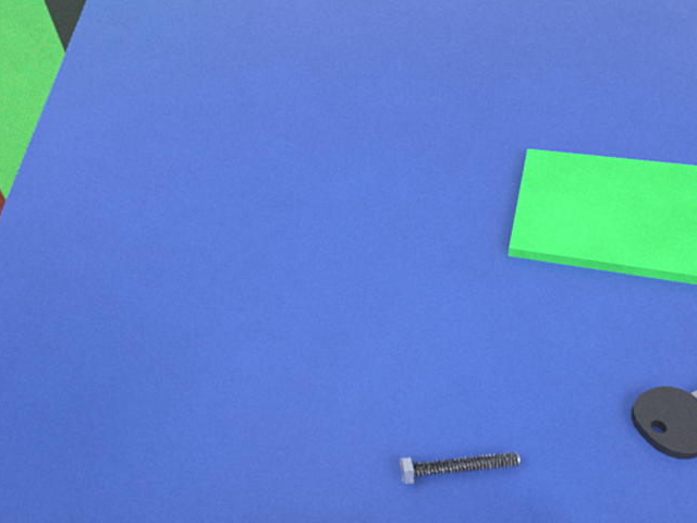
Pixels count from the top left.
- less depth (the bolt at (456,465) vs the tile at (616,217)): the bolt
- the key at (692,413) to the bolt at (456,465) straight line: 6.7 cm
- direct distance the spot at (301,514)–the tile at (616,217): 15.8 cm
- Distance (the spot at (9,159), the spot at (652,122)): 209.8 cm
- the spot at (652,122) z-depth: 27.9 cm
